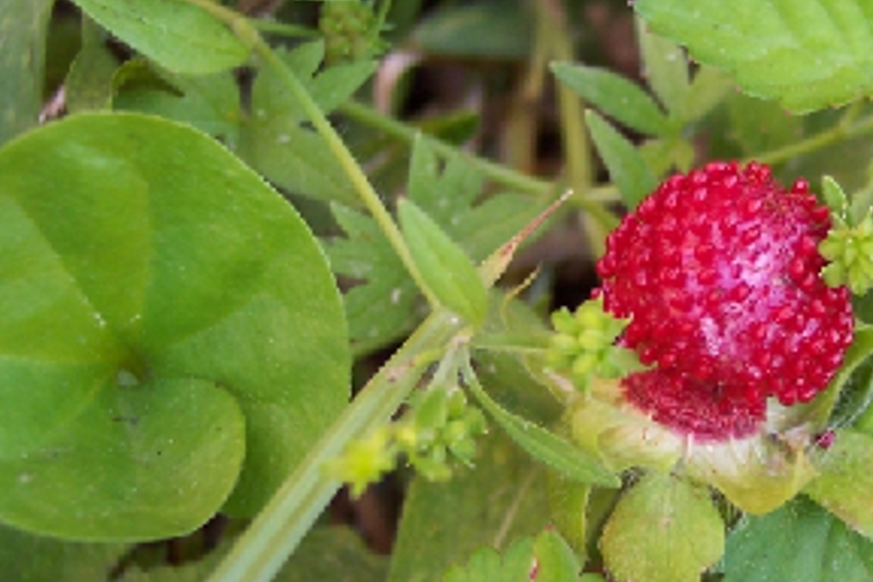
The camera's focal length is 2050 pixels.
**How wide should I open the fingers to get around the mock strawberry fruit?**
1.1 centimetres

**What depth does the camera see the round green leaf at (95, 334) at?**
9.6 centimetres

